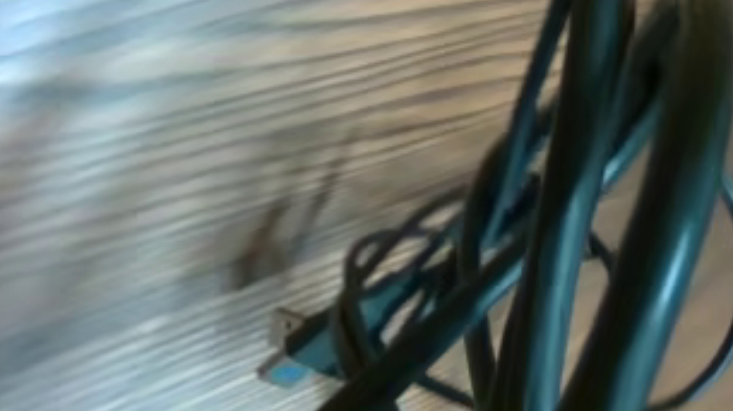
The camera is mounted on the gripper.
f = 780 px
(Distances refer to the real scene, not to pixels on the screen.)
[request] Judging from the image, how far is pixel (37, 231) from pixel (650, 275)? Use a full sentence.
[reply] Pixel (37, 231) and pixel (650, 275) sit about 20.9 cm from each other.
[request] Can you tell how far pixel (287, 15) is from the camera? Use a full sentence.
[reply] The distance between the lens and pixel (287, 15) is 26.4 cm.
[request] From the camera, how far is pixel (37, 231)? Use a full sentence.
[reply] The camera depth at pixel (37, 231) is 24.1 cm.
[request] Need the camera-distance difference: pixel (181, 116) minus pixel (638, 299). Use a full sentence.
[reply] The range offset of pixel (181, 116) beyond pixel (638, 299) is 18.7 cm.
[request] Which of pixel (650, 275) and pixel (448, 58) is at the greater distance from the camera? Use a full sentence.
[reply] Seen from the camera, of pixel (650, 275) and pixel (448, 58) the further one is pixel (448, 58).
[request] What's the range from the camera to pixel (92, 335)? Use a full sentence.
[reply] The picture puts pixel (92, 335) at a depth of 25.2 cm.
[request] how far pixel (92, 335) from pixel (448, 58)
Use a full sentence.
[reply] The actual distance between pixel (92, 335) and pixel (448, 58) is close to 15.0 cm.
